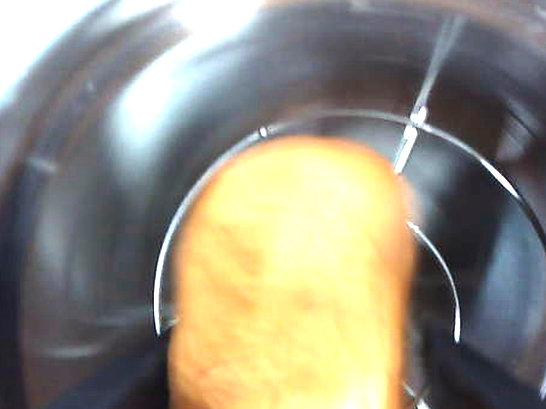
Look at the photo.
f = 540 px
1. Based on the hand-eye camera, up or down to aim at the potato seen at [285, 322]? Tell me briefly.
Needs to go up.
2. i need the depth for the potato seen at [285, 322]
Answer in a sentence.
That's 92 millimetres.
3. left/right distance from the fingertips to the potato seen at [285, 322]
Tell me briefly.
Close to 3 millimetres left.
